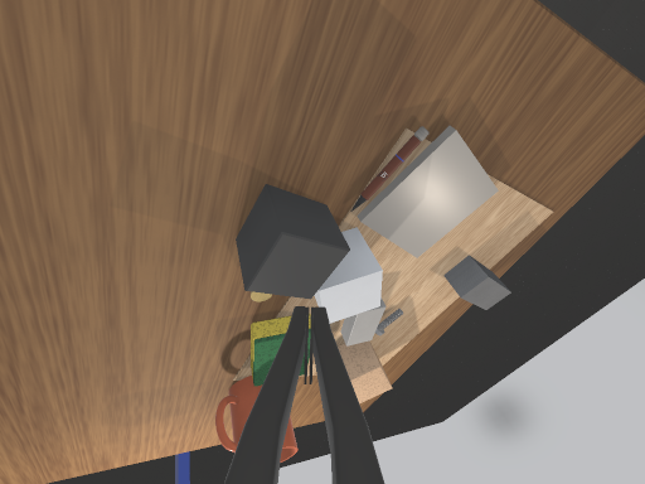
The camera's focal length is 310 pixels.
> What is the depth value of the bolt near (388,320), in millimeters?
441
> What is the depth value of the pen near (392,165), in millimeters?
258
> What is the depth value of the coin near (260,296), in millimeters?
333
> What is the depth value of the cube near (289,245), in millimeters?
212
> What is the depth value of the tile near (430,195), in millimeters?
295
> What is the depth value of the block near (362,325), in millimeters?
399
